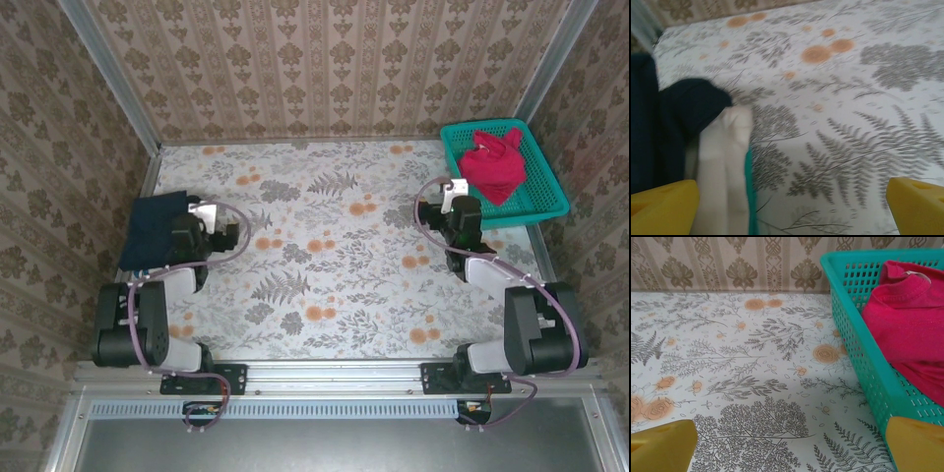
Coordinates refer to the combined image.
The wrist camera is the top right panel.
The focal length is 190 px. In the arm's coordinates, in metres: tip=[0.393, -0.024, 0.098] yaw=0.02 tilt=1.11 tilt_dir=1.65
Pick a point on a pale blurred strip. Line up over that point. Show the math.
Pale blurred strip: pixel (726, 161)
Spot straight below the gripper: (804, 217)
Offset right in the image ≈ -0.052 m
Offset up in the image ≈ 0.030 m
Image right, in the arm's axes = (cos(yaw), sin(yaw)) = (cos(0.02), sin(0.02)) = (1.000, 0.020)
Image up, in the arm's axes = (-sin(yaw), cos(yaw)) = (-0.020, 1.000)
Move = offset right × image right + offset up × image up = -0.052 × (1.000, 0.020) + 0.030 × (-0.020, 1.000) = (-0.053, 0.029) m
Goal = tip + move = (0.393, -0.024) + (-0.053, 0.029) = (0.340, 0.005) m
Distance to move = √((-0.053)² + 0.029²) = 0.060 m
Lined up before moving (within 0.02 m)? 0.060 ≥ 0.02, so no
